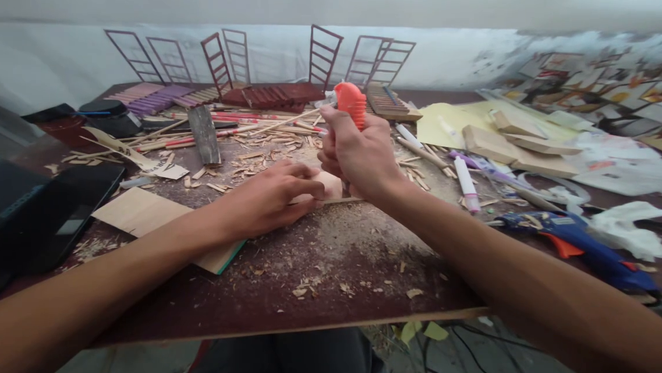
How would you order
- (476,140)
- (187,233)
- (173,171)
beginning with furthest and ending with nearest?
(476,140), (173,171), (187,233)

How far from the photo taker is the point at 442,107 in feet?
1.531

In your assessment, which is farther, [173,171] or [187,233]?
[173,171]

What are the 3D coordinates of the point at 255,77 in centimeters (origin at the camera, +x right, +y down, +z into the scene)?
(-19.8, -38.0, 45.2)

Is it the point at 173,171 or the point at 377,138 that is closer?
the point at 377,138

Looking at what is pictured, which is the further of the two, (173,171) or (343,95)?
(173,171)

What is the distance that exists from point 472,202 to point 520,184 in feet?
0.361

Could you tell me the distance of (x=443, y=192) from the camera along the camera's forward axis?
1.035 feet

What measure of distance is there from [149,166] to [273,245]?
0.231 meters

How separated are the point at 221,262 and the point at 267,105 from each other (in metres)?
0.348

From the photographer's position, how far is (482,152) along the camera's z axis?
0.365m

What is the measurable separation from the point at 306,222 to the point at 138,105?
42.6 cm

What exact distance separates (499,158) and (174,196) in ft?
1.677

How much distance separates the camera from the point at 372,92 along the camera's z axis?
1.443 ft

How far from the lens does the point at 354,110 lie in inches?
6.91

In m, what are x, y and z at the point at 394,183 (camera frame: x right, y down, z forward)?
(0.053, -0.003, 0.174)

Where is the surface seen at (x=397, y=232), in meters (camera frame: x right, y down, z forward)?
(0.078, 0.073, 0.252)

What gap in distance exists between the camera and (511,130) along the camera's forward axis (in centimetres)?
44.0

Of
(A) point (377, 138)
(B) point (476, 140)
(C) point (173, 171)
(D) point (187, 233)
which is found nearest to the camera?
(D) point (187, 233)

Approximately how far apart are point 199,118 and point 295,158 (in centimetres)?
18.6

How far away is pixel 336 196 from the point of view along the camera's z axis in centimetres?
25.0

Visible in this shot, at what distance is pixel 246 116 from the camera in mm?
336

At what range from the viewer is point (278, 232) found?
0.217 metres
